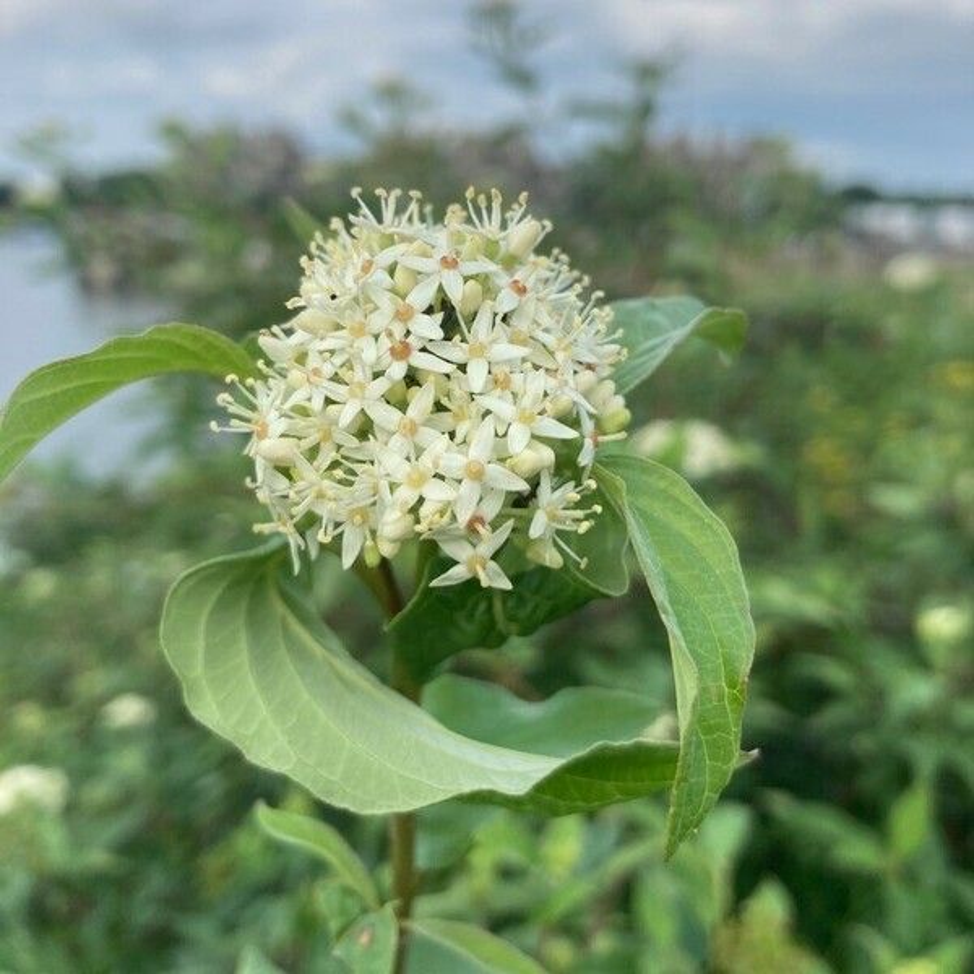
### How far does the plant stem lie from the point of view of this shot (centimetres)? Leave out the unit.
26.8

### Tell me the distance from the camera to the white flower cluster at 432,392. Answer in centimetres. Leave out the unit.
23.4

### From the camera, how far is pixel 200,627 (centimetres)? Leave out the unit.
24.4

